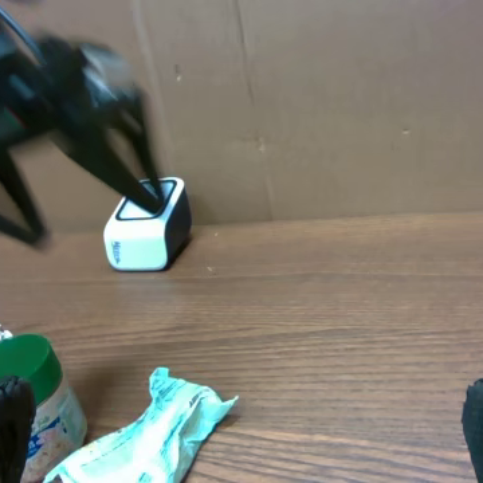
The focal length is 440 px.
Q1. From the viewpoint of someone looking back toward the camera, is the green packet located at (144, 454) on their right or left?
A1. Right

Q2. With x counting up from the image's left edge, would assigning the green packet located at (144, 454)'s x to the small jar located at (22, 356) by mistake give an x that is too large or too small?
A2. Too large

